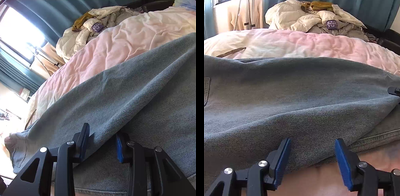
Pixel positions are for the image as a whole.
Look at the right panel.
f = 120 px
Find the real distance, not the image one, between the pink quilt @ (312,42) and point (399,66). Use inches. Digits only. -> 17.0
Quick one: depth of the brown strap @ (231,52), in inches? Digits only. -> 10.7
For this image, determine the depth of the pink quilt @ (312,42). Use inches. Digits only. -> 14.8
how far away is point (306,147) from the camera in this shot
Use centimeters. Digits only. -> 12.7
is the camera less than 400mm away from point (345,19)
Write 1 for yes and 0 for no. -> 0
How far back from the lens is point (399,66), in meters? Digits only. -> 0.425
